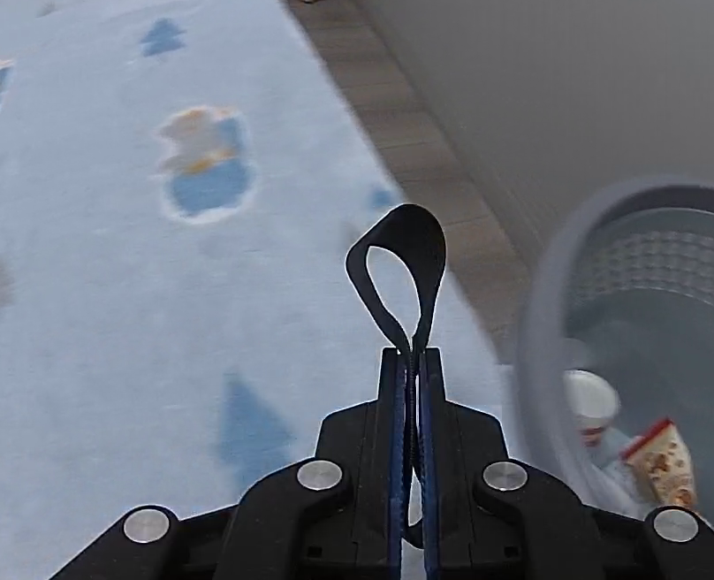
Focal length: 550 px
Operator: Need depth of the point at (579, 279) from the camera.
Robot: It's about 28.2 cm away.
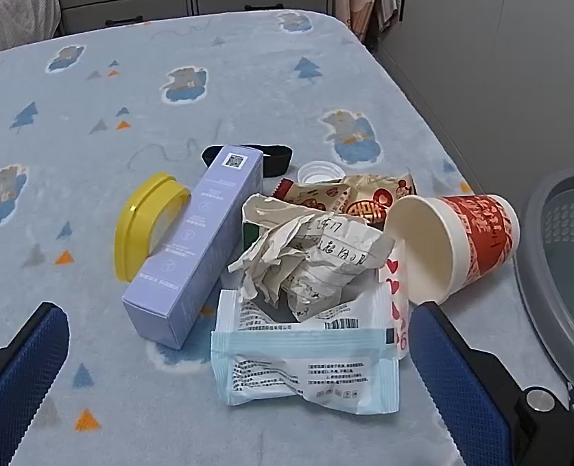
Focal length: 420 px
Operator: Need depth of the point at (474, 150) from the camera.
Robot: It's about 94.8 cm away.
